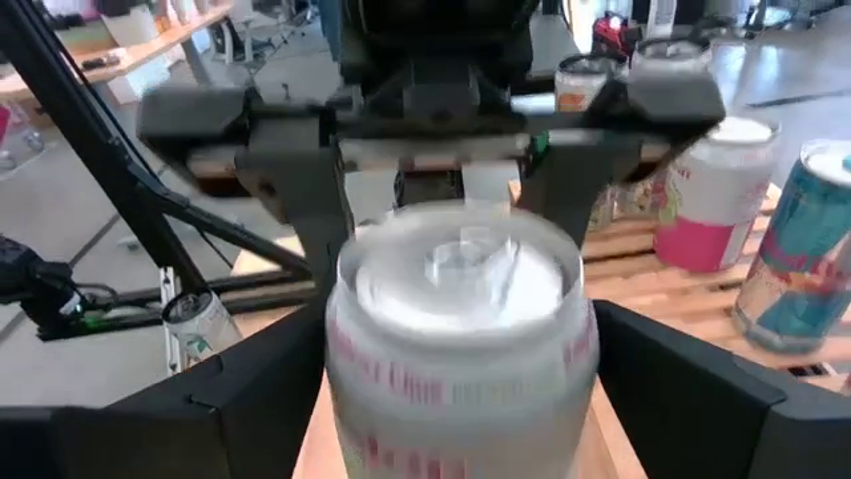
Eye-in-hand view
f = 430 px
The vertical direction in the picture that takes the Spindrift can near <462, 323> to the pink can near <720, 174> is up.
The translation of the blue can near <793, 300> that puts it where the lid near <462, 272> is, in camera coordinates, is 8.7 inches left, 1.2 inches up and 6.5 inches back.
For the pink can near <720, 174> to be centred across the width of the image, it must move to the left.
The Spindrift can near <462, 323>, when compared with the blue can near <793, 300> in the photo, sits on the left.
Pushing the pink can near <720, 174> to the Spindrift can near <462, 323> moves it, in depth from the camera, closer
